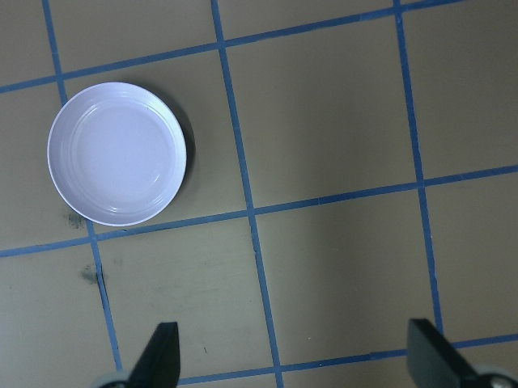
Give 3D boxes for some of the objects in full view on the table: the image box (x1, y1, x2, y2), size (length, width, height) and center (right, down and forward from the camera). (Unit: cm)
1. white plate: [47, 82, 186, 226], [19.3, 19.1, 2.3], [-19.9, -5.5, 53.4] cm

